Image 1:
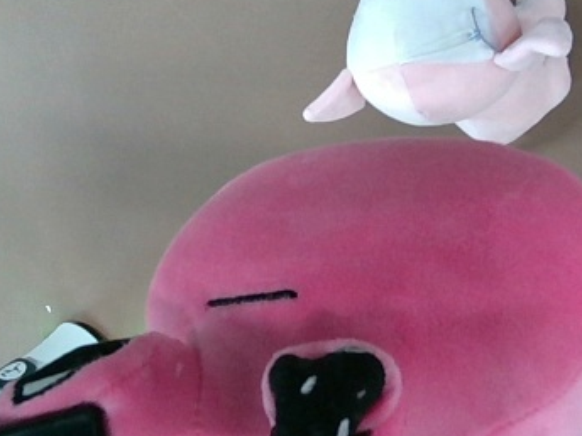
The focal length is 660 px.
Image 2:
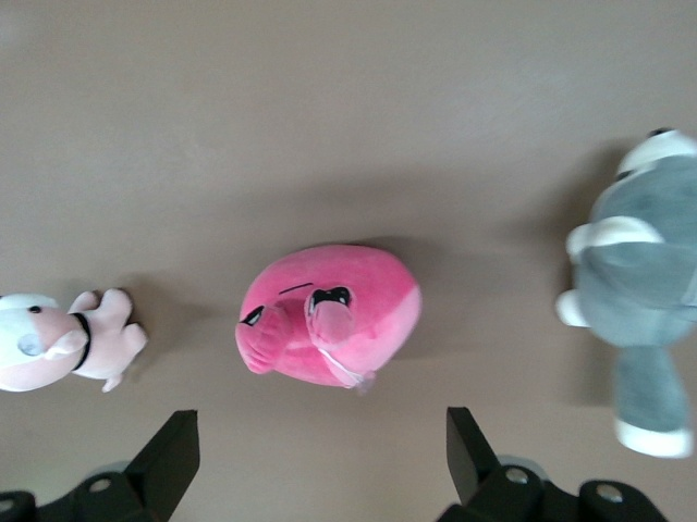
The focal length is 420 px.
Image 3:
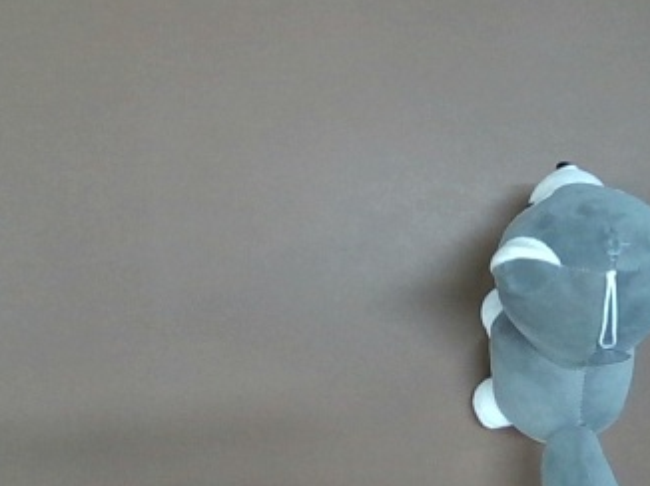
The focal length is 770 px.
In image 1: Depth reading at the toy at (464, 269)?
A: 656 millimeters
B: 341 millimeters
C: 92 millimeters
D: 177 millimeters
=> D: 177 millimeters
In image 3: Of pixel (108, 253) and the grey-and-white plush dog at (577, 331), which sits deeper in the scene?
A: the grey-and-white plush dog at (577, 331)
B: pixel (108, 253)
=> B: pixel (108, 253)
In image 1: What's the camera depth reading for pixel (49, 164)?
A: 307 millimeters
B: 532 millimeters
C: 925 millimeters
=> C: 925 millimeters
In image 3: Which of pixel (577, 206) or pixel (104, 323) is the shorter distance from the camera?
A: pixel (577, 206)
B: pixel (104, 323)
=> A: pixel (577, 206)
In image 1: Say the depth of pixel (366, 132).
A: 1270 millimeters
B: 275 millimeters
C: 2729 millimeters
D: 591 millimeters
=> D: 591 millimeters
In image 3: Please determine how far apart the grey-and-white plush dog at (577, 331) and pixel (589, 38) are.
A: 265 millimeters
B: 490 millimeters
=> A: 265 millimeters
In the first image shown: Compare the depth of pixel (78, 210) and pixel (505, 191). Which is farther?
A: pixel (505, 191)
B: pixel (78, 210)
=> B: pixel (78, 210)
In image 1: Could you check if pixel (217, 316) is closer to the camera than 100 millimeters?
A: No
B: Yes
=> A: No
